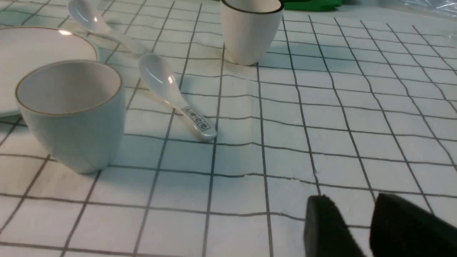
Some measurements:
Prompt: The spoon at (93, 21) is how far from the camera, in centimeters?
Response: I'd say 47.8 centimeters.

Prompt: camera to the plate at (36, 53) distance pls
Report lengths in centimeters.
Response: The depth is 38.7 centimeters.

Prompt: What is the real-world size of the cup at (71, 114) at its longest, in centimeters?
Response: Somewhere around 9.3 centimeters.

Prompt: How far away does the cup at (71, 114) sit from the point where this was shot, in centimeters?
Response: Looks like 21.5 centimeters.

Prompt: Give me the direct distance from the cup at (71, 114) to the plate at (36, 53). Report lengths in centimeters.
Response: That's roughly 23.0 centimeters.

